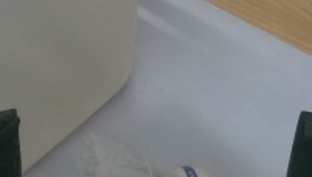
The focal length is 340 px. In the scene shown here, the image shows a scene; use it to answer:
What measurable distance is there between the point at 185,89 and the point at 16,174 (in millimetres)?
185

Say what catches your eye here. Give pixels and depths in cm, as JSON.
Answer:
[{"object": "bin wall", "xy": [70, 75], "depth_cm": 17.3}]

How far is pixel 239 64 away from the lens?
0.28 metres

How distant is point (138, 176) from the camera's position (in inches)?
6.58

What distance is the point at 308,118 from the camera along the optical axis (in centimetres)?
8.9

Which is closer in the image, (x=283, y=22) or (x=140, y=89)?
(x=140, y=89)

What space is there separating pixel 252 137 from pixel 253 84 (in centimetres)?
4.6

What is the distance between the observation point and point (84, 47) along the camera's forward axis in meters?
0.17

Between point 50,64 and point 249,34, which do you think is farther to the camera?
point 249,34

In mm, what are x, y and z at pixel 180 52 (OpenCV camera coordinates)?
(19, -29, 280)

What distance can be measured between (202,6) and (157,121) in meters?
0.13

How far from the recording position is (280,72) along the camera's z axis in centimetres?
27.3

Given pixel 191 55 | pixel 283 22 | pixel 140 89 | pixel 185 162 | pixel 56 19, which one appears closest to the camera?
pixel 56 19

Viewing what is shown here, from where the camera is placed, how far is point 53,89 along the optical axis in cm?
16.8

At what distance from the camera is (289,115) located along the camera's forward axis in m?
0.25

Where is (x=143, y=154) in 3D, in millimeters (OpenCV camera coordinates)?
(-9, 44, 223)

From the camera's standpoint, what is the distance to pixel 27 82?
148mm

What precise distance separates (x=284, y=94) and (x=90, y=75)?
149 mm
